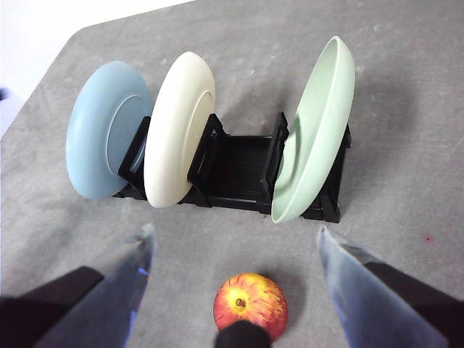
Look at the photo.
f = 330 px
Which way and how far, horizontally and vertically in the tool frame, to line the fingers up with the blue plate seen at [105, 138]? It's 17 centimetres to the left and 4 centimetres down in the gripper's frame.
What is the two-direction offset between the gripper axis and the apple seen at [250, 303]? The alignment correction needed for the apple seen at [250, 303] in the gripper's own frame is 1 centimetre to the right and 16 centimetres down.
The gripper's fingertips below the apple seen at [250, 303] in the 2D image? No.
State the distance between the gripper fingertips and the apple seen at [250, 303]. The apple seen at [250, 303] is 21 centimetres away.
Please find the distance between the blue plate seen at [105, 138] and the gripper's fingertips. Something like 34 centimetres.
